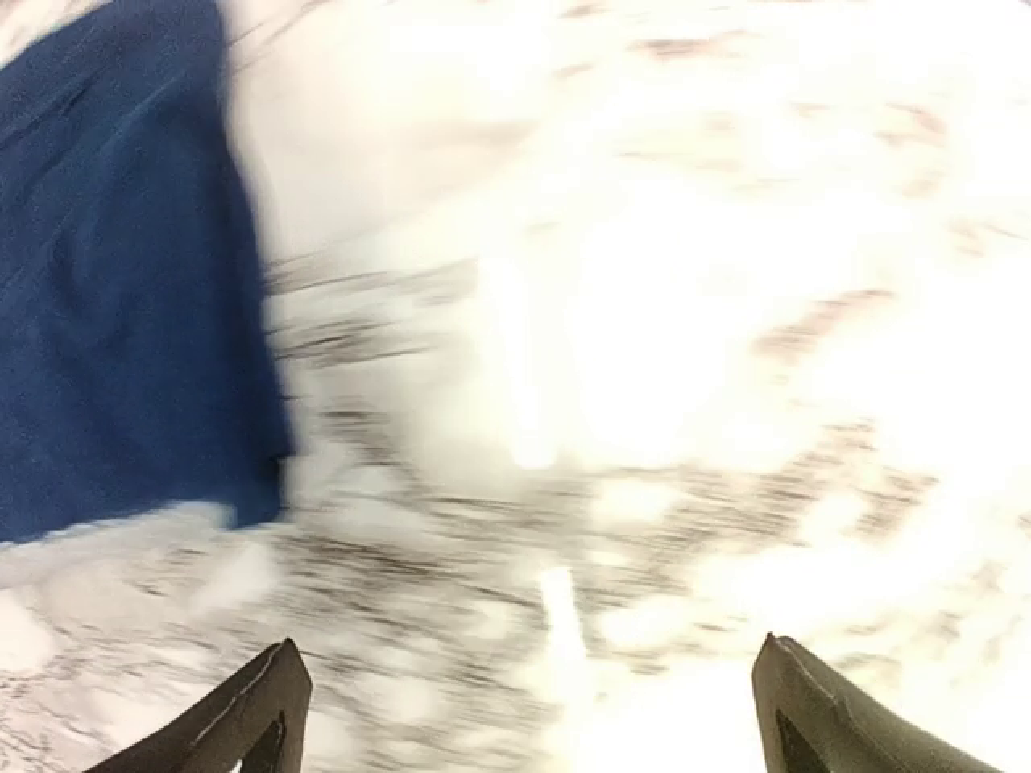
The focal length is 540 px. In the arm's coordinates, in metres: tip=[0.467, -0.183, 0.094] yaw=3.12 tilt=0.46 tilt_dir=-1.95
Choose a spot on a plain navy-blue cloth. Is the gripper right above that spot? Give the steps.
Plain navy-blue cloth: at (158, 306)
Where the gripper would land: (489, 558)
Gap right in the picture ≈ -0.112 m
Gap up in the picture ≈ 0.086 m
Picture right, in the arm's axes = (cos(yaw), sin(yaw)) = (cos(3.12), sin(3.12)) = (-1.000, 0.022)
Picture up, in the arm's axes = (-sin(yaw), cos(yaw)) = (-0.022, -1.000)
Move = gap right × picture right + gap up × picture up = -0.112 × (-1.000, 0.022) + 0.086 × (-0.022, -1.000) = (0.110, -0.088) m
New position = tip + move = (0.467, -0.183) + (0.110, -0.088) = (0.577, -0.271) m
Distance to move = √(0.110² + (-0.088)²) = 0.141 m
Lined up (within 0.02 m)? 0.141 ≥ 0.02, so no
